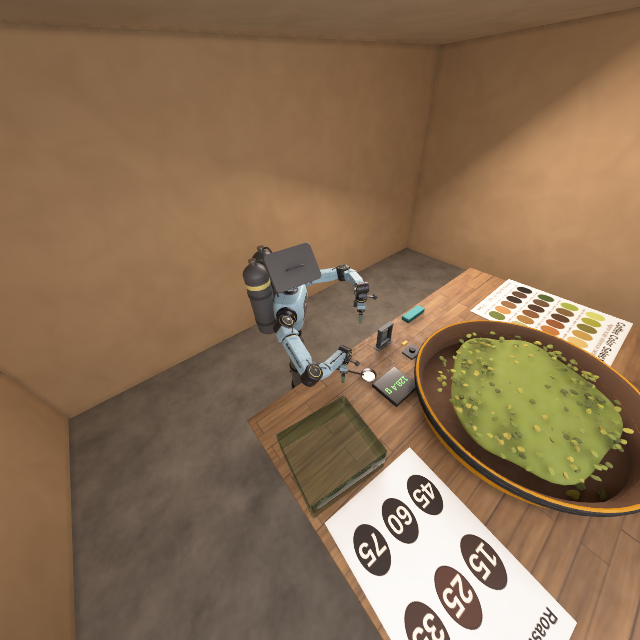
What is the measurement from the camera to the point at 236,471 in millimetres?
2047

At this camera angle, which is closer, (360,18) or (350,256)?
(360,18)

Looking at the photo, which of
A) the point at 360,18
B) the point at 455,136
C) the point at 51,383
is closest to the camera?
the point at 360,18

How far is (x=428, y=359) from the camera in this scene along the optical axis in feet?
5.795

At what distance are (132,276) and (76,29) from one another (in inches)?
59.87

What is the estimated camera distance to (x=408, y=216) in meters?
4.363

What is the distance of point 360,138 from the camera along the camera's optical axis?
3.021m

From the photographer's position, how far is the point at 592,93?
239.2cm

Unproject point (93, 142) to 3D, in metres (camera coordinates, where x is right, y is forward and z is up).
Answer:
(-1.522, 1.726, 1.193)

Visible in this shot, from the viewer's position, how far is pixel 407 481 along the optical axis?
1252 mm

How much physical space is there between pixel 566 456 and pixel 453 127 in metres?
3.891

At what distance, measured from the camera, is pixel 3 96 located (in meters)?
1.434

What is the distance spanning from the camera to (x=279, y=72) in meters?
2.197

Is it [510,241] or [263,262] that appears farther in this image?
[510,241]

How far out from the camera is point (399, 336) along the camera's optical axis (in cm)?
200.5

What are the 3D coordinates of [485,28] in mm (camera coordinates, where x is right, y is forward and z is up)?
(1536, 2384, 2706)

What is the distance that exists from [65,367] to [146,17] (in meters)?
2.593

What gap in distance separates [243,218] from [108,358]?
6.155ft

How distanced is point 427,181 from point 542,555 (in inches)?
169.12

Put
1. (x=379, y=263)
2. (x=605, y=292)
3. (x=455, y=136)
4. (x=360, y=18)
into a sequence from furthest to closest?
1. (x=379, y=263)
2. (x=455, y=136)
3. (x=605, y=292)
4. (x=360, y=18)

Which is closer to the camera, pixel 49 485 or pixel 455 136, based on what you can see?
pixel 49 485

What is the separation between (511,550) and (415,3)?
289.0 cm

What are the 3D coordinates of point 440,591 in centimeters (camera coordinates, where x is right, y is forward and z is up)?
(45.6, 97.2, -102.8)
